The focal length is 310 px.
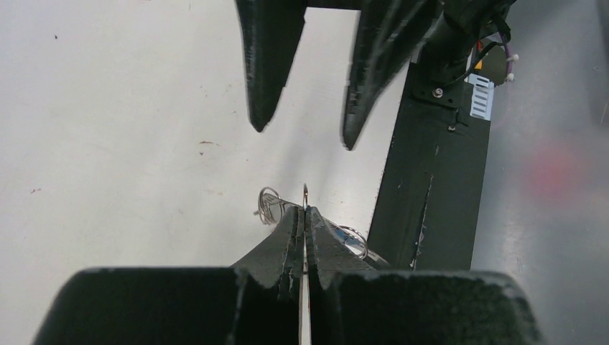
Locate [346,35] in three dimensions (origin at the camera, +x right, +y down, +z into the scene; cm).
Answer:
(5.6, -21.1, 47.1)

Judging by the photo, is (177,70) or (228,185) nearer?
(228,185)

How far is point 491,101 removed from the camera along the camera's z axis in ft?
1.45

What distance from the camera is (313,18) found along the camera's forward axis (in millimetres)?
477

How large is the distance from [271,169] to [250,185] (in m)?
0.03

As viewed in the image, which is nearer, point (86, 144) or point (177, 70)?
point (86, 144)

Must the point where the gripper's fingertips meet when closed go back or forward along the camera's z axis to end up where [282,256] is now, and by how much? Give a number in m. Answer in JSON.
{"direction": "back", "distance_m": 0.063}

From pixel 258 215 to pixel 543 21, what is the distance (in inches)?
21.04

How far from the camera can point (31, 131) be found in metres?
0.41

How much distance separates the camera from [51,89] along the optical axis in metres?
0.43

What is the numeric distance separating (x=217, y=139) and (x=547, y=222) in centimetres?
43.6

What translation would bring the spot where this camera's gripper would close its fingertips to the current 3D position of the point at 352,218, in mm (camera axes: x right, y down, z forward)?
(55, 35, 235)

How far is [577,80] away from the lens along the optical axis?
1.493 ft

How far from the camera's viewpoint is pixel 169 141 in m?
0.41

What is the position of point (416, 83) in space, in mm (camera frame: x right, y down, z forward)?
(152, -129, 440)

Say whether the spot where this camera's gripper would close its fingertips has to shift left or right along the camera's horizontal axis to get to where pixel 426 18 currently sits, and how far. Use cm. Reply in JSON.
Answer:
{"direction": "right", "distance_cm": 5.4}

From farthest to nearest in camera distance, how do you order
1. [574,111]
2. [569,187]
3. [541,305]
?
[574,111], [569,187], [541,305]

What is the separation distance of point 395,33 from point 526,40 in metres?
0.49

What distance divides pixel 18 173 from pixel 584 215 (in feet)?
2.37

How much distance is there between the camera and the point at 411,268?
0.37 m

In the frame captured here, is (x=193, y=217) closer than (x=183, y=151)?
Yes

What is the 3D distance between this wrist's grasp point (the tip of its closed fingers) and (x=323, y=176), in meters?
0.25

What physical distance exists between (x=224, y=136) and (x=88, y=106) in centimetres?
19.4

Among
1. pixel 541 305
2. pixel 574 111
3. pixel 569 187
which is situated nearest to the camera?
pixel 541 305

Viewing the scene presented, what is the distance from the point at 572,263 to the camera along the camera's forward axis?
0.37 meters

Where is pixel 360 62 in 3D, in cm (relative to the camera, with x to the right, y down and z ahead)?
(1.9, -4.3, 11.8)

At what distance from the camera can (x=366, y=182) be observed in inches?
15.70
